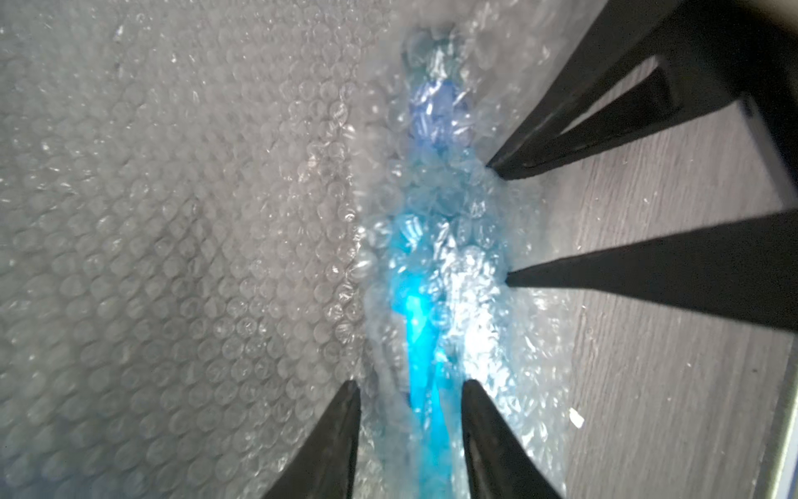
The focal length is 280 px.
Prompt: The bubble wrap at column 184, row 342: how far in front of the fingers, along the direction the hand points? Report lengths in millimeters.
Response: 40

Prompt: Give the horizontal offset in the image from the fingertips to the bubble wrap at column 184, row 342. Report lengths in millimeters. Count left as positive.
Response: +109

